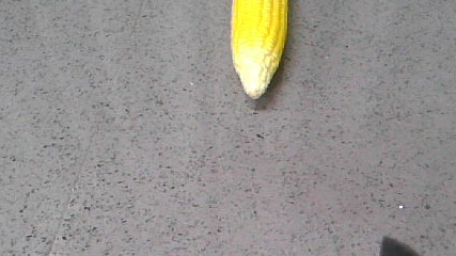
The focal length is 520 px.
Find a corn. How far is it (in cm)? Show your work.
Location: (260, 16)
Endpoints: (230, 21), (288, 23)
Size in the image = √((288 − 230)² + (23 − 21)²) = 58 px
Physical size ≈ 4.8 cm
Depth = focal length × physical size ÷ size in the image = 520 × 4.8 ÷ 58 = 43.0 cm
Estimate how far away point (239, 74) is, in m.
0.405
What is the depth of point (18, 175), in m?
0.363
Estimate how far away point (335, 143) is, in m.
0.386
